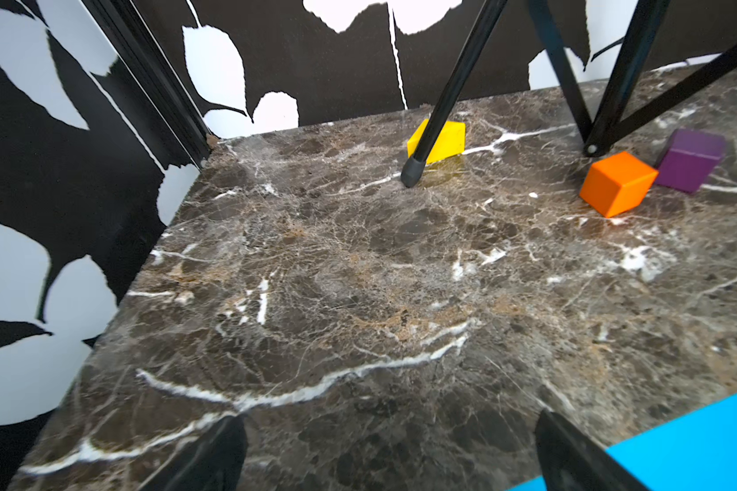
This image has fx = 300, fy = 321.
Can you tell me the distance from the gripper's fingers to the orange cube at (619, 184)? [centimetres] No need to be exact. 22 centimetres.
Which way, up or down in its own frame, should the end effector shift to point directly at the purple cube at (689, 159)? Up.
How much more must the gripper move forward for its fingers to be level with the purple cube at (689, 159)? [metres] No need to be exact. 0.16 metres.
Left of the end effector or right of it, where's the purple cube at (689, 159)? Right.
